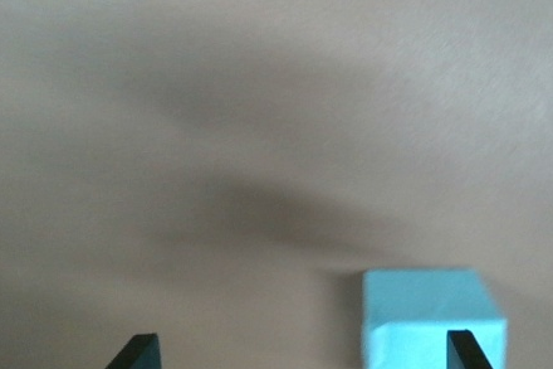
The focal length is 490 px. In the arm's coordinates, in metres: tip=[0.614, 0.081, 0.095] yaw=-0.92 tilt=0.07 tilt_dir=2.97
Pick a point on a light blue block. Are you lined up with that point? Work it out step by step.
Light blue block: at (414, 306)
Spot straight below the gripper: (324, 243)
Gap right in the picture ≈ 0.044 m
Gap up in the picture ≈ -0.017 m
Picture right, in the arm's axes = (cos(yaw), sin(yaw)) = (cos(-0.92), sin(-0.92)) = (0.606, -0.796)
Picture up, in the arm's axes = (-sin(yaw), cos(yaw)) = (0.796, 0.606)
Move = gap right × picture right + gap up × picture up = 0.044 × (0.606, -0.796) + (-0.017) × (0.796, 0.606) = (0.013, -0.045) m
Target = tip + move = (0.614, 0.081) + (0.013, -0.045) = (0.627, 0.036) m
Distance to move = √(0.013² + (-0.045)²) = 0.047 m
Lined up (within 0.02 m)? 0.047 ≥ 0.02, so no
